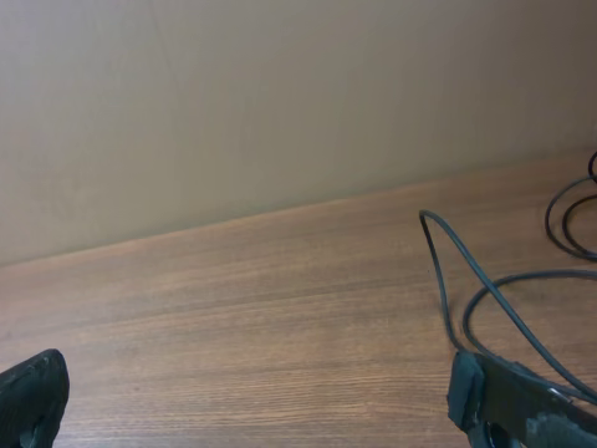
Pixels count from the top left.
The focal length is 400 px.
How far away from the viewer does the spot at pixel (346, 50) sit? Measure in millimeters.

Approximately 548 mm.

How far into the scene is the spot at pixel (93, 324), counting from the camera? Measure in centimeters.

Close to 47.7 cm.

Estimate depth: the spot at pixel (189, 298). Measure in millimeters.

It's about 480 mm away.

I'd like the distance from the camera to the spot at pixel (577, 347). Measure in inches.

The spot at pixel (577, 347) sits about 11.8 in away.

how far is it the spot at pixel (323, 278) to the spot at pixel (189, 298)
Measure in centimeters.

approx 16.5 cm

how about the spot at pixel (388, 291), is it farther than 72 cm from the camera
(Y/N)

N

